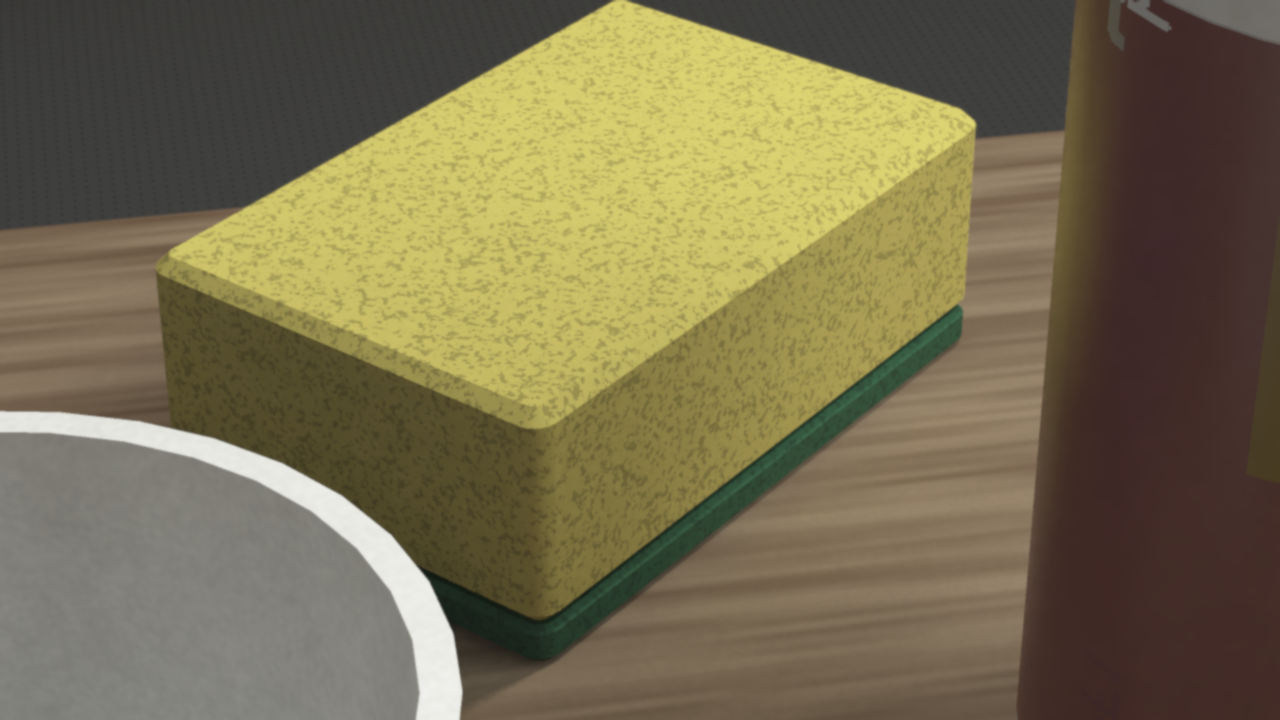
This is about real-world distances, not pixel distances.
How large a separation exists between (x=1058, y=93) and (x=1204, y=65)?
5.899ft

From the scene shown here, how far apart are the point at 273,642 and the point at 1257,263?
111mm

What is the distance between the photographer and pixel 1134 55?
30.1cm

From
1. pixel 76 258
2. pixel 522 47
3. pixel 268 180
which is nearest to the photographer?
pixel 76 258

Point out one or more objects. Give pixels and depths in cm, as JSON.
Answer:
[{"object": "sponge", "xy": [580, 307], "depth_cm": 40.1}]

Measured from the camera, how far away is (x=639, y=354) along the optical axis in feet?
1.292

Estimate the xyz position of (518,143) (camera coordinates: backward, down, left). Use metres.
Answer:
(-0.441, -0.032, 0.018)

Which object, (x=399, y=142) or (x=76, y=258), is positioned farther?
(x=76, y=258)

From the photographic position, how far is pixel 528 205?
16.74 inches

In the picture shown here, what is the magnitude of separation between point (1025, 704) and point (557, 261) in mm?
95

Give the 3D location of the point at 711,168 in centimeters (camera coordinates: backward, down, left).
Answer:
(-43.5, -2.8, -1.0)

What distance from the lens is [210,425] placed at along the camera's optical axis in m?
0.421

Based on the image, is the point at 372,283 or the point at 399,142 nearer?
the point at 372,283

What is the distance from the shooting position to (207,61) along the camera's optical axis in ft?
6.924

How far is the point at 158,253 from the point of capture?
0.493m

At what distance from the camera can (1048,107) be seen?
2.051 metres

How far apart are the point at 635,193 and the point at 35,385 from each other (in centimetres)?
10.0

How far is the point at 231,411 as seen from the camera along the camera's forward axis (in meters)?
0.416
